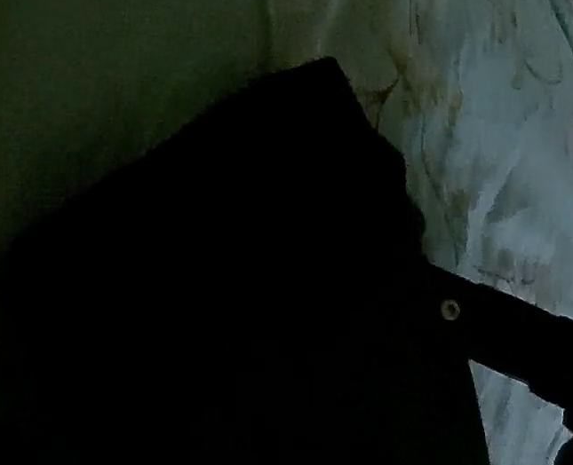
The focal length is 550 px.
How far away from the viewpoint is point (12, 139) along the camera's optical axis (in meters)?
0.104

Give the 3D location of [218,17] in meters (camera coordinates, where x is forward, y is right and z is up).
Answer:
(0.155, -0.018, 0.065)

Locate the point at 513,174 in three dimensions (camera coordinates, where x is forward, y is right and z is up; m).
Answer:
(0.315, 0.139, 0.038)

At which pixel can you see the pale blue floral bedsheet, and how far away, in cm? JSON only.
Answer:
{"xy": [74, 67], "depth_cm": 11.7}

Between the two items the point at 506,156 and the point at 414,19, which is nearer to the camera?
the point at 414,19

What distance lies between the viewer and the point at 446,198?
25.1cm

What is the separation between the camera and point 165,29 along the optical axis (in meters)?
0.139

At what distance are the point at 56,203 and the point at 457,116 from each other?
0.717 ft

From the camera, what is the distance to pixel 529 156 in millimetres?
332

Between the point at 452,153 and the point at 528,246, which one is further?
the point at 528,246

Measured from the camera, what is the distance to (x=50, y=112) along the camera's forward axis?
0.366 ft

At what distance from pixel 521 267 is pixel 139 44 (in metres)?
0.264

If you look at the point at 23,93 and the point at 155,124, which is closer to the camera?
the point at 23,93

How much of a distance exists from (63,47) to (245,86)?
0.190ft

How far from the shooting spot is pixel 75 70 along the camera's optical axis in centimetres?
11.8

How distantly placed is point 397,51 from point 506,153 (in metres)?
0.114

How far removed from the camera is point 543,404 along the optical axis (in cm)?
33.3

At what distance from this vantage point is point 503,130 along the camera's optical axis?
0.310m
